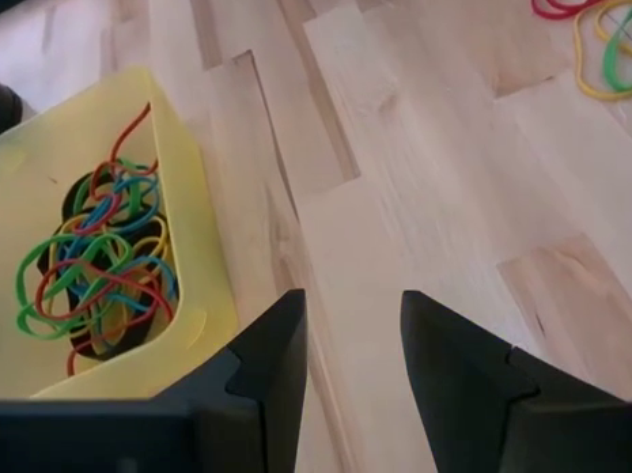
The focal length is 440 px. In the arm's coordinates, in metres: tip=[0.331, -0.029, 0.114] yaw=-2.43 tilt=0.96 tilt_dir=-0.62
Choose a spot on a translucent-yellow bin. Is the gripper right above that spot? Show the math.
Translucent-yellow bin: at (7, 364)
Where the gripper would land: (417, 400)
Offset right in the picture ≈ -0.201 m
Offset up in the picture ≈ 0.021 m
Picture right, in the arm's axes = (cos(yaw), sin(yaw)) = (cos(-2.43), sin(-2.43)) = (-0.757, -0.653)
Picture up, in the arm's axes = (-sin(yaw), cos(yaw)) = (0.653, -0.757)
Move = offset right × picture right + offset up × picture up = -0.201 × (-0.757, -0.653) + 0.021 × (0.653, -0.757) = (0.166, 0.115) m
Target = tip + move = (0.331, -0.029) + (0.166, 0.115) = (0.497, 0.086) m
Distance to move = √(0.166² + 0.115²) = 0.202 m
Lined up (within 0.02 m)? 0.202 ≥ 0.02, so no
